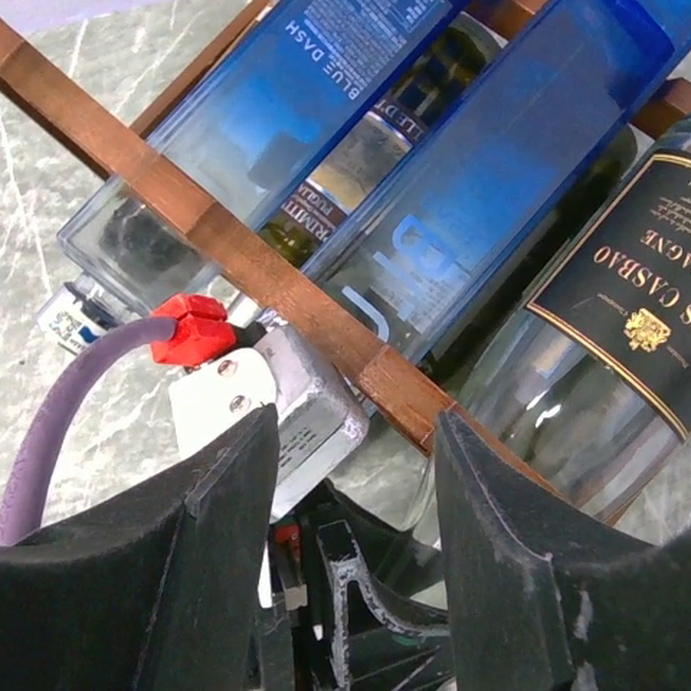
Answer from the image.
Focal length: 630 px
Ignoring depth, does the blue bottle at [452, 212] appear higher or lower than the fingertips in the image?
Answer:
higher
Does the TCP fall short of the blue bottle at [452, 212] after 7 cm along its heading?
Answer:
yes
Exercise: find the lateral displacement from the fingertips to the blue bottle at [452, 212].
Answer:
right by 3.6 cm
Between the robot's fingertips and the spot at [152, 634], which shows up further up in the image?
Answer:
the robot's fingertips
